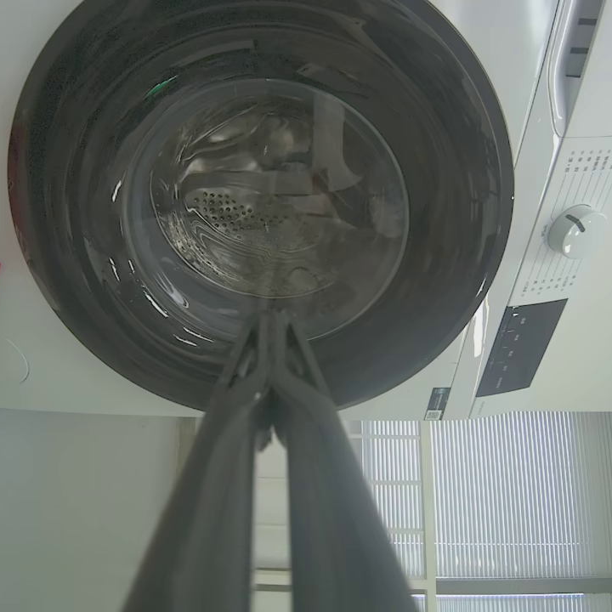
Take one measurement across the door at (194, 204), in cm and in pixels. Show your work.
True span ≈ 48.8 cm
Edges: (11, 204), (512, 204)
Apparent span = 512 - 11 = 501 px
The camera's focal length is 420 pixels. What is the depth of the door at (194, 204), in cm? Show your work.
Depth = focal length * true span / apparent span = 420 * 48.8 / 501 = 40.9 cm
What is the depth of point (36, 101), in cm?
36.0
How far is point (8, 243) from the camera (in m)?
0.475
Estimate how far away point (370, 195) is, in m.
0.445
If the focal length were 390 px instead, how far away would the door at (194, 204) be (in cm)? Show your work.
Depth = focal length * true span / apparent span = 390 * 48.8 / 501 = 38.0 cm
